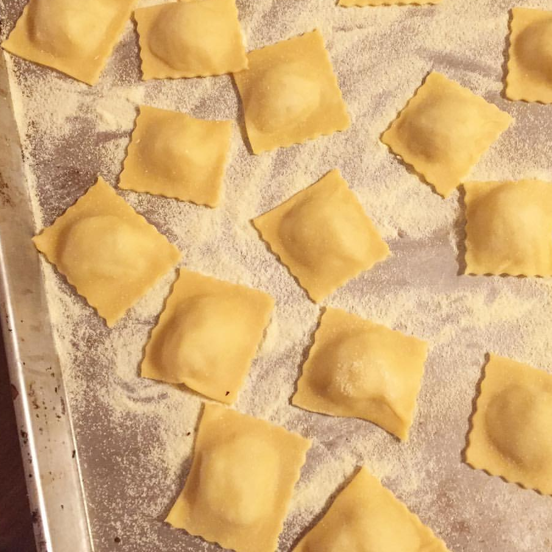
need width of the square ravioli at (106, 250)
I'd put it at 58 mm.
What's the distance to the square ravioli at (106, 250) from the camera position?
That's 491 mm.
